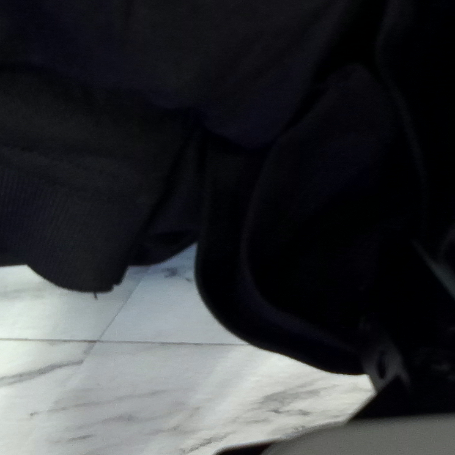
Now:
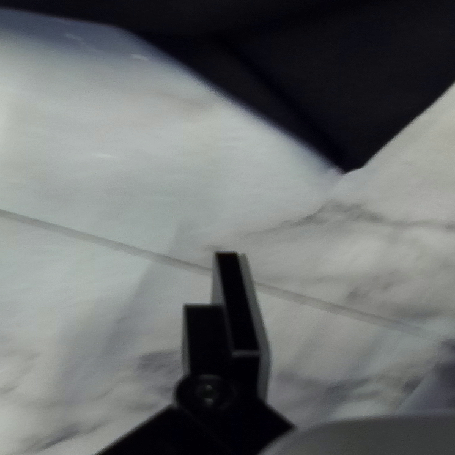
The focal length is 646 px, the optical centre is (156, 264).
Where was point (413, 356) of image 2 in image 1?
hidden
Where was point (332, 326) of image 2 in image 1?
hidden
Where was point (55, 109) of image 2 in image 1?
hidden
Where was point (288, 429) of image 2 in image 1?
on the gripper
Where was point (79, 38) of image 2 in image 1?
hidden
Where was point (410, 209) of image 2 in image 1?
out of view
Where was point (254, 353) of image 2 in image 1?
on the gripper
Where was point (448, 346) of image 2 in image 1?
out of view
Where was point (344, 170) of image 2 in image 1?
hidden
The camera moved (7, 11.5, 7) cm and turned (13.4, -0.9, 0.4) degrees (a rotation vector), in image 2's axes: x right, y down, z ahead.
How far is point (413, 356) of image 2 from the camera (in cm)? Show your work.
In image 1: hidden, so can't triangulate
Depth by eye ~ 32.8 cm
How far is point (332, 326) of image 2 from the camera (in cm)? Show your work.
In image 1: hidden, so can't triangulate
Depth by eye ~ 29.0 cm
